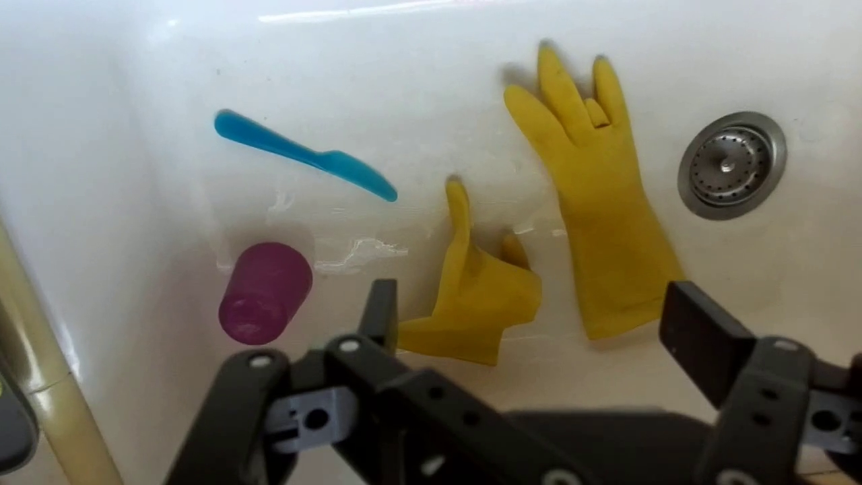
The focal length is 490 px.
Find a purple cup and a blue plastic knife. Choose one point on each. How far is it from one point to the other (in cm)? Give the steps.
Purple cup: pixel (266, 293), depth ≈ 42.2 cm
Blue plastic knife: pixel (306, 155), depth ≈ 45.0 cm
Offset in the image plane ≈ 12.6 cm
Depth offset = 45.0 - 42.2 = 2.8 cm
Total distance = √(offset in the image plane² + depth offset²) = √(12.6² + 2.8²) = 12.9 cm
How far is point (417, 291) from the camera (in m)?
0.516
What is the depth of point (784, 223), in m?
0.524
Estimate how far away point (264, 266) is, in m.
0.449
